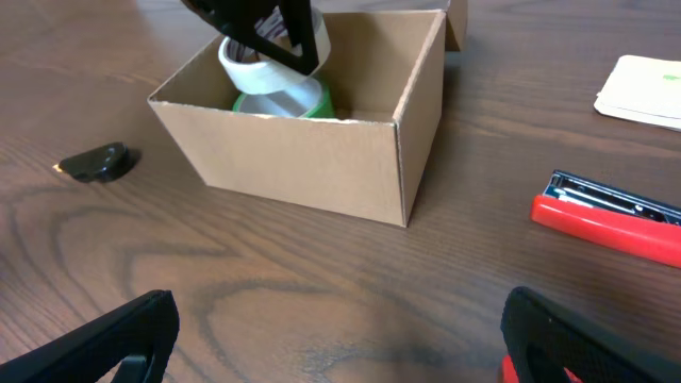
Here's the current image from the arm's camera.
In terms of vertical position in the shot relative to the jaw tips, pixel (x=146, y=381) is further down.
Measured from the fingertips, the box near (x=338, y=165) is 5.4 inches away.
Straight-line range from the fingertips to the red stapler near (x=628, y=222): 8.2 inches.
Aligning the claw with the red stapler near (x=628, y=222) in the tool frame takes 6.9 inches right and 1.3 inches down.
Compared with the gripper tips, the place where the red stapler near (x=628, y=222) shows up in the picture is higher.
